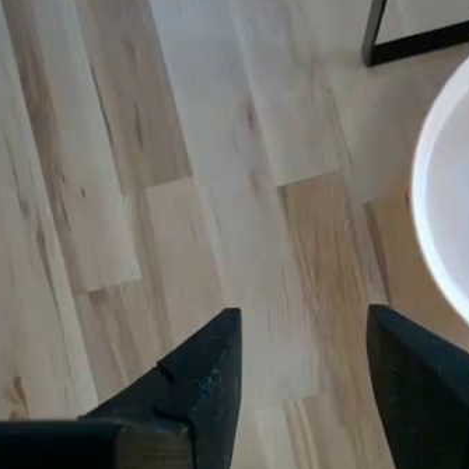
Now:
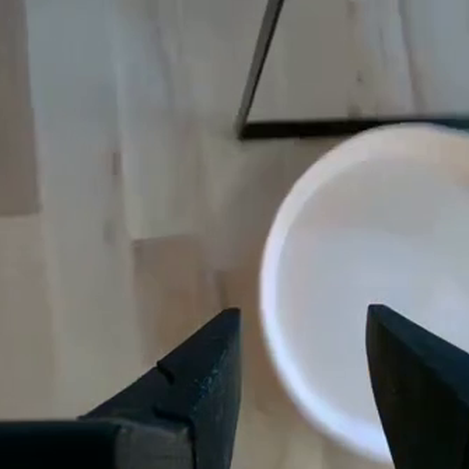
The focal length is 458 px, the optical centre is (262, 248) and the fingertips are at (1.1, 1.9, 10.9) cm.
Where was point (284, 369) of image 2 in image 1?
[446, 292]
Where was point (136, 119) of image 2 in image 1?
[263, 69]
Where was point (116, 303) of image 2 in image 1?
[272, 248]
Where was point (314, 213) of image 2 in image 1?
[459, 128]
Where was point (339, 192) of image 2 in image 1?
out of view
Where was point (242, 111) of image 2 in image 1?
[369, 35]
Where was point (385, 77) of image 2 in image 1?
out of view
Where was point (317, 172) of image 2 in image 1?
[458, 82]
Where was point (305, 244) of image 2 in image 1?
[453, 163]
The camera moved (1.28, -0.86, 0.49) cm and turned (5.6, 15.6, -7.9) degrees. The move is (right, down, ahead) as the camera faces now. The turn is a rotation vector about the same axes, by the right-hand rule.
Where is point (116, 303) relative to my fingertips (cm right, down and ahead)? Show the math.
Same point in image 1: (272, 248)
Lens distortion: small
Without the rotation = (272, 248) rotated by (-5.6, -15.6, 7.9) degrees = (142, 286)
Shift in x = 142 - 116 = 26 px
Pixels from centre = 142 - 262 = -120 px
Depth = (focal length × move right - pixels from centre × move ahead) / shift = (458 × 1.28 - (-120) × 0.49) / 26 = (586.24 - (-58.8)) / 26 = 645.04 / 26 = 24.8 cm
Right of the camera = (x - centre x) × depth / focal length = (116 - 262) × 24.8 / 458 = -7.9 cm
Down from the camera = (y - centre y) × depth / focal length = (303 - 248) × 24.8 / 458 = 3.0 cm
From the fingertips = (right, down, depth) - fingertips = (-7.9, 3.0, 24.8) - (1.1, 1.9, 10.9) = (-9.0, 1.1, 13.9) cm
Between the fingers? no
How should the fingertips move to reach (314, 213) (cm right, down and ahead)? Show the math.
Same point in image 1: (459, 128)
Lens distortion: small, but there's too little parallax to triangulate reliably
Depth by eye ≈ 26.7 cm
Right of the camera = (x - centre x) × depth / focal length = (314 - 262) × 26.7 / 458 = 3.0 cm
Down from the camera = (y - centre y) × depth / focal length = (213 - 248) × 26.7 / 458 = -2.0 cm
From the fingertips = (right, down, depth) - fingertips = (3.0, -2.0, 26.7) - (1.1, 1.9, 10.9) = (1.9, -3.9, 15.8) cm
Between the fingers? no
